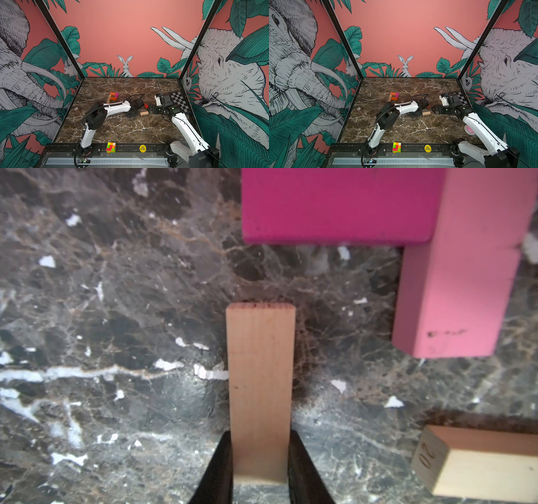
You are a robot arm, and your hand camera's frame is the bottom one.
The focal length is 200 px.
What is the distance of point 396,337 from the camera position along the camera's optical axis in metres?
0.085

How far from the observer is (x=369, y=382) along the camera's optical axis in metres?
0.094

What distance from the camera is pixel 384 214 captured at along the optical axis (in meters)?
0.062

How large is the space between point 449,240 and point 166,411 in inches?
5.06

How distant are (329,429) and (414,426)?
0.042m

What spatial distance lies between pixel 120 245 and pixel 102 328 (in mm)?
35

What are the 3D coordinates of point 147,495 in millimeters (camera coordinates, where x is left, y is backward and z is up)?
(68, -110, -84)

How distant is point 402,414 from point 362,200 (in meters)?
0.092

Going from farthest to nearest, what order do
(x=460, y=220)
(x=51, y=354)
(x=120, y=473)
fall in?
(x=120, y=473), (x=51, y=354), (x=460, y=220)

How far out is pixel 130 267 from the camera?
0.076 m

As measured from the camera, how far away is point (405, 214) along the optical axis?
0.203ft

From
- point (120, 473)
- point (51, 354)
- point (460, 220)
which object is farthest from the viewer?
point (120, 473)

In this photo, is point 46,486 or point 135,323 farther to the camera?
point 46,486

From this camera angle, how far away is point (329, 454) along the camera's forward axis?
4.14 inches

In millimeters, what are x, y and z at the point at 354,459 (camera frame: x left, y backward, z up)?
(-44, -107, -60)

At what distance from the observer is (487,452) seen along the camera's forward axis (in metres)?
0.090

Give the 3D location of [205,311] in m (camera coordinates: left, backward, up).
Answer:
(0.027, -0.082, 0.010)

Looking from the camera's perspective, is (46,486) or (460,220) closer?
(460,220)

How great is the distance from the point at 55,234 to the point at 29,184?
0.055 ft

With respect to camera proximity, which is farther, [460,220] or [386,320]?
[386,320]

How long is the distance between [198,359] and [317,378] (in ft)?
0.182

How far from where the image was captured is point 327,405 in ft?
0.318

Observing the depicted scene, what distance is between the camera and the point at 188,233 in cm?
7.4
